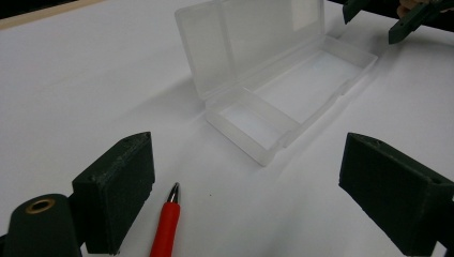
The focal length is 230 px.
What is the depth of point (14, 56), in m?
0.264
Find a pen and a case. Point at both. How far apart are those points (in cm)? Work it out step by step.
Pen: at (163, 243), depth ≈ 13.1 cm
Case: at (273, 70), depth ≈ 26.0 cm
Gap across the image ≈ 15.8 cm
Depth gap = 26.0 - 13.1 = 12.9 cm
Distance = √(gap across the image² + depth gap²) = √(15.8² + 12.9²) = 20.4 cm
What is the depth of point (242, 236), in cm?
14.7
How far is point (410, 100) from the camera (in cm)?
25.3
